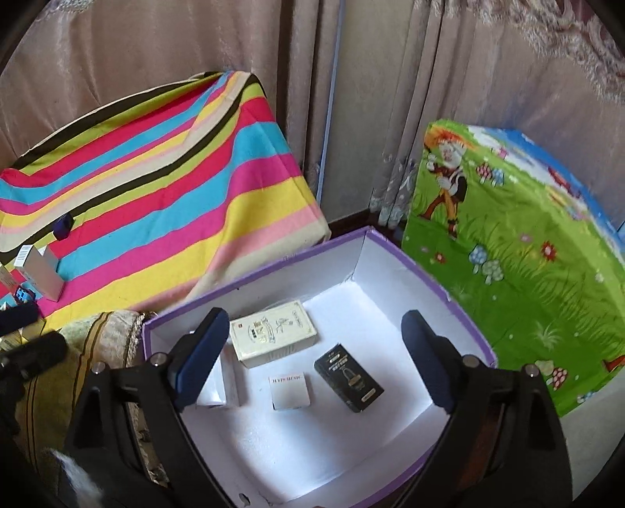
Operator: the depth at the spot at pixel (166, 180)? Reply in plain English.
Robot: Measured from the camera, the spot at pixel (166, 180) is 361 mm away.
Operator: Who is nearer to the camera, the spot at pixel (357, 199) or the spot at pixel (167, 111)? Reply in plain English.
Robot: Between the spot at pixel (167, 111) and the spot at pixel (357, 199), the nearer to the camera turns out to be the spot at pixel (167, 111).
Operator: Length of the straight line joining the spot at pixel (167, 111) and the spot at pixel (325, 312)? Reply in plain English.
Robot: From the spot at pixel (167, 111) to the spot at pixel (325, 312) it is 655 mm.
